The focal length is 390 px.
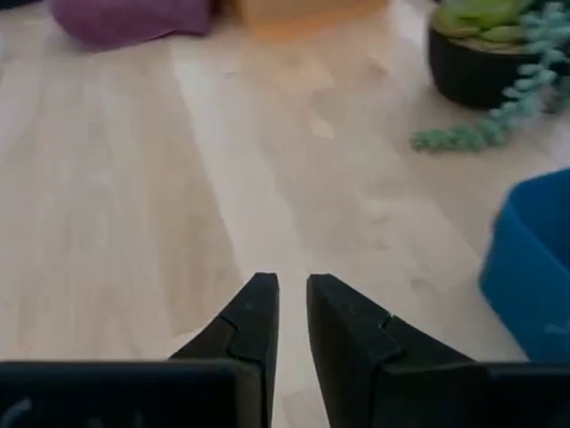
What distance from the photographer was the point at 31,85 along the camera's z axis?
389mm

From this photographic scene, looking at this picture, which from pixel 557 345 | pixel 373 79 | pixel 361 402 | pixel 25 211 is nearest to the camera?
pixel 361 402

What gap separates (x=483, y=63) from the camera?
28.1 centimetres

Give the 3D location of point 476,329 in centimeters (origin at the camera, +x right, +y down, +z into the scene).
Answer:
(10.2, 6.2, 21.4)

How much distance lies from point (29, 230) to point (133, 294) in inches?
4.20

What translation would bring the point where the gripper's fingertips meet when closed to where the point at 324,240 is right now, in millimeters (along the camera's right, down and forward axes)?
(24, -2, 143)

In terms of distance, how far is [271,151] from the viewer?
0.31 m

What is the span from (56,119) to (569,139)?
0.43m

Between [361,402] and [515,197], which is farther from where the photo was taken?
[515,197]

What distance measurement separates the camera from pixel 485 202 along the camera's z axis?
268 millimetres

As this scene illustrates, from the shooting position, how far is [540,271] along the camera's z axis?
0.17m

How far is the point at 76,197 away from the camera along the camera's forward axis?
28.5 centimetres

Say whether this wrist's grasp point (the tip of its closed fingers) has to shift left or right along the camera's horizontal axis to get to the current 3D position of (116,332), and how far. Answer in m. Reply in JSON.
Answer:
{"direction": "left", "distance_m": 0.100}

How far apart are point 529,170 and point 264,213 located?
0.19 meters

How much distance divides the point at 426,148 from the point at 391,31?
178 millimetres

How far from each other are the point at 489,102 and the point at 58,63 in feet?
1.42

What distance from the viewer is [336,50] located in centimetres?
39.5

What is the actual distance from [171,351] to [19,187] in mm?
199

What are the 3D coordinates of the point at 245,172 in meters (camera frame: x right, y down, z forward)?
(-0.031, -0.031, 0.294)

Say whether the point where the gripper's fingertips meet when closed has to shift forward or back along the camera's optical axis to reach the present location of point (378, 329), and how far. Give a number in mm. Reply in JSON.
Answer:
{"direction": "back", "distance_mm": 38}

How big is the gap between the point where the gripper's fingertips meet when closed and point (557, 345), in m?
0.14

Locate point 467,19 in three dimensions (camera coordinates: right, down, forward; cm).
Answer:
(12.6, -13.5, 27.9)

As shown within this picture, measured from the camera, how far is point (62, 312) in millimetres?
226

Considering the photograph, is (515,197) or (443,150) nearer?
(515,197)

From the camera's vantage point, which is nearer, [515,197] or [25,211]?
[515,197]

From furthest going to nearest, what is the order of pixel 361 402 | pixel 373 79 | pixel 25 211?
pixel 373 79 → pixel 25 211 → pixel 361 402

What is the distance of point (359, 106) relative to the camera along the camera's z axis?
1.108 feet
